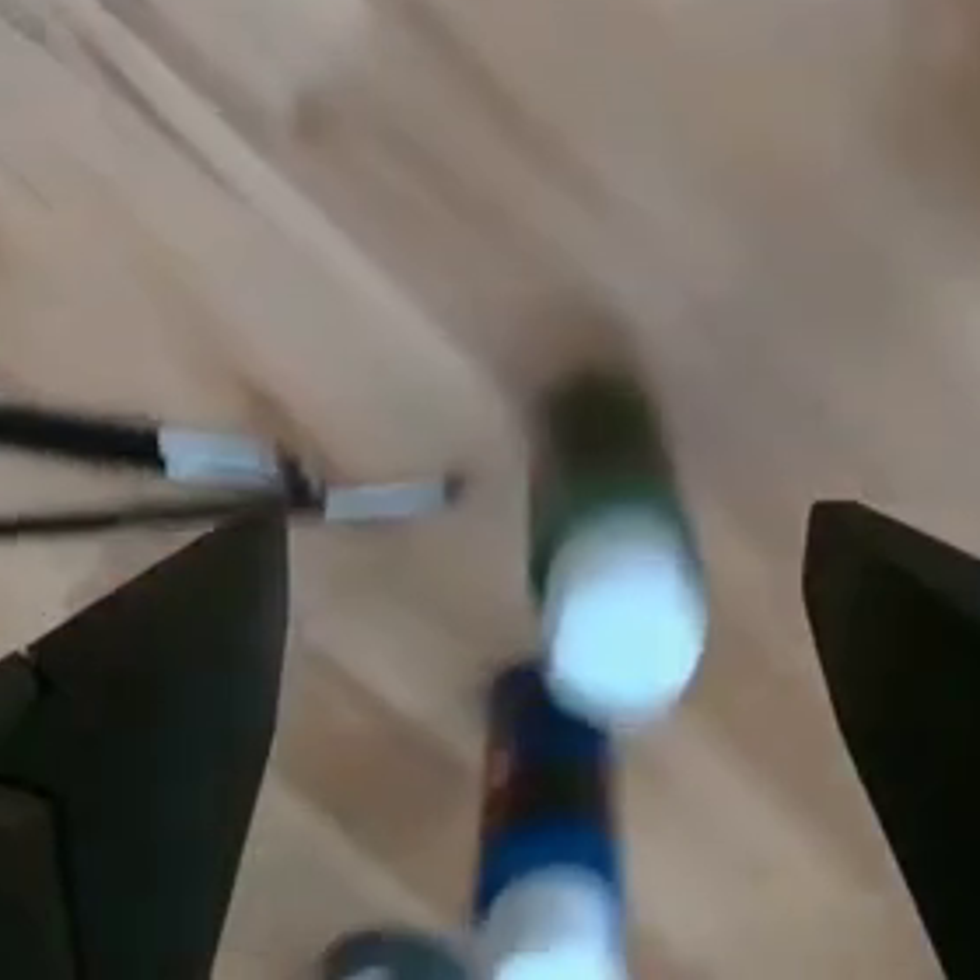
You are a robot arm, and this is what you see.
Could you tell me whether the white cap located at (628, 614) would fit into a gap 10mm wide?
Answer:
no
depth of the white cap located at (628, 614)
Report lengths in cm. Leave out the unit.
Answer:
19.2
